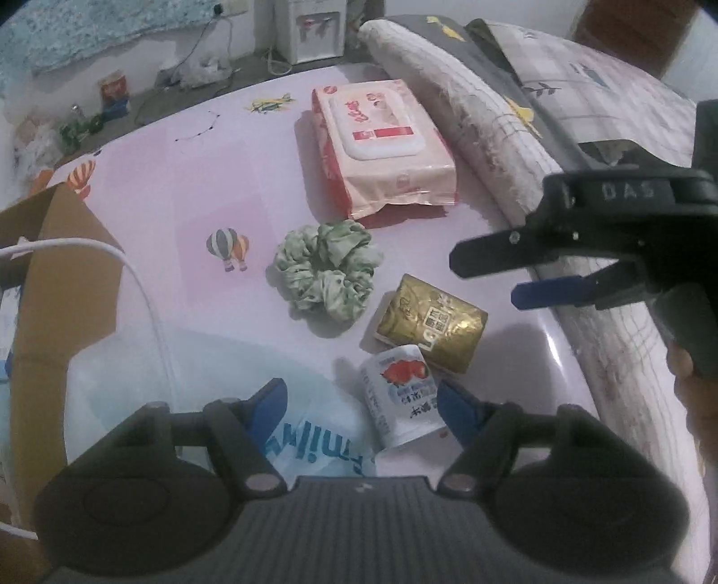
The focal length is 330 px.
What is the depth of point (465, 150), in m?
0.31
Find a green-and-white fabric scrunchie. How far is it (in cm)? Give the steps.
Pixel: (327, 264)
Edges: (279, 249), (371, 280)
Size in pixels = sqrt((371 - 279)^2 + (280 - 249)^2) = 97 px
Physical size: about 7.8 cm
Distance = focal length * physical size / size in pixels = 330 * 7.8 / 97 = 26.5 cm
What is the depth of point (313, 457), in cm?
16.4
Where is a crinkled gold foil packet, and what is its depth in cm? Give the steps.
Pixel: (422, 315)
Edges: (389, 305), (477, 344)
Size in pixels = sqrt((477 - 389)^2 + (344 - 305)^2) = 96 px
Physical size: about 7.1 cm
Distance = focal length * physical size / size in pixels = 330 * 7.1 / 96 = 24.4 cm
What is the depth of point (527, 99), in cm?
31.0
